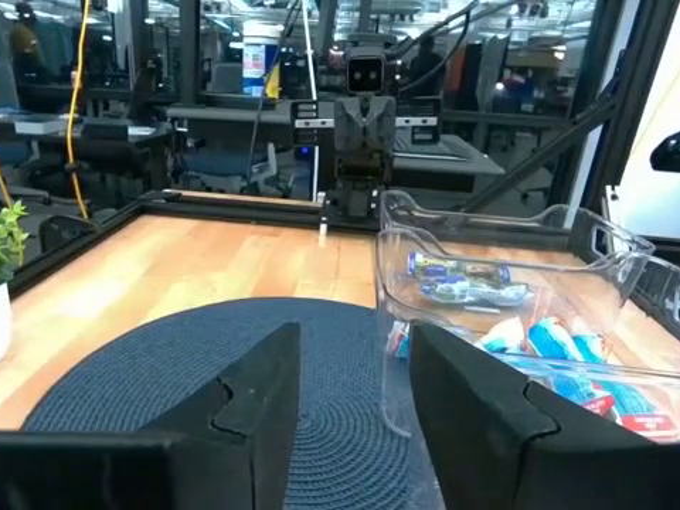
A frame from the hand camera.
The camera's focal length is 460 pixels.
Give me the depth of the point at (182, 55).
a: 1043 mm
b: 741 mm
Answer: a
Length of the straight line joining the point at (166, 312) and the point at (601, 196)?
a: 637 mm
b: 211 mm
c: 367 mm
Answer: a
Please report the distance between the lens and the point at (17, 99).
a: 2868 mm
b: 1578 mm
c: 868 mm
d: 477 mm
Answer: a
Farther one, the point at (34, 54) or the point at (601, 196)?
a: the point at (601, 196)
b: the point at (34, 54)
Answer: b
